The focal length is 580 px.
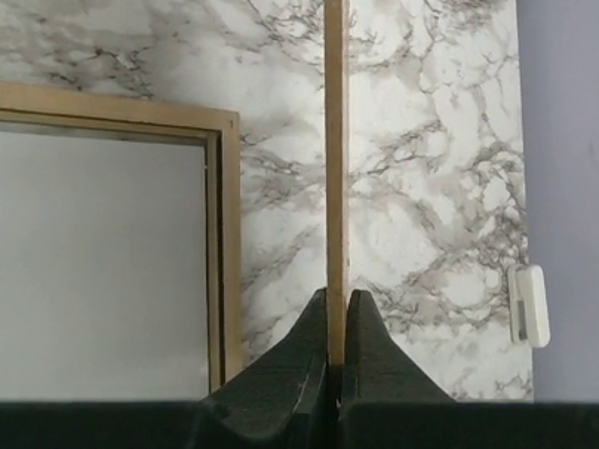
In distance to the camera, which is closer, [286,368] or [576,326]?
[286,368]

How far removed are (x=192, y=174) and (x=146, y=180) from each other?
0.113 ft

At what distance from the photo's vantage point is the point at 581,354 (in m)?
0.726

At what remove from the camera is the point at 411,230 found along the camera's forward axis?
0.596m

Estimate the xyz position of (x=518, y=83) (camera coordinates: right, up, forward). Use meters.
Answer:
(0.282, 0.183, 0.723)

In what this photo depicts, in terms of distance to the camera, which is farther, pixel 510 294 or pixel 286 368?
pixel 510 294

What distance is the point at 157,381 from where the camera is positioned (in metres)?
0.424

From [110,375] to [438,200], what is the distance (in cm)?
37.4

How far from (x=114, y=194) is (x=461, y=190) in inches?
15.49

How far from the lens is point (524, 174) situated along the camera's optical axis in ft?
2.414

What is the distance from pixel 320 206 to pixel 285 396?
0.441 m

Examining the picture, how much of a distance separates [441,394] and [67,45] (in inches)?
14.82

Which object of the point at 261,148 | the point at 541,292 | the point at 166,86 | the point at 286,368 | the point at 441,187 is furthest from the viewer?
the point at 541,292

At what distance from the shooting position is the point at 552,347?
2.485 feet

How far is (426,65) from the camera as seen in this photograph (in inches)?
23.86

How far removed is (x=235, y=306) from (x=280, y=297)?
0.059 m

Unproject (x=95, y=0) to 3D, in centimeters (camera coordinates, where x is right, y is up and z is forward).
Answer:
(-13.2, 14.7, 39.9)

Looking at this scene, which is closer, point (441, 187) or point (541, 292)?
point (441, 187)

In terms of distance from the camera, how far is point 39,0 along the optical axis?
0.378 m

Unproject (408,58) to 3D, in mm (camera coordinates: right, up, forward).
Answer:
(112, 171, 589)

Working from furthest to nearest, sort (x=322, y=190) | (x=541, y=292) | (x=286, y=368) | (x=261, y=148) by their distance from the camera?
1. (x=541, y=292)
2. (x=322, y=190)
3. (x=261, y=148)
4. (x=286, y=368)

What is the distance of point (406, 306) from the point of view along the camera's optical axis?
0.593 m

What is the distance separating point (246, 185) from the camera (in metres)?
0.472
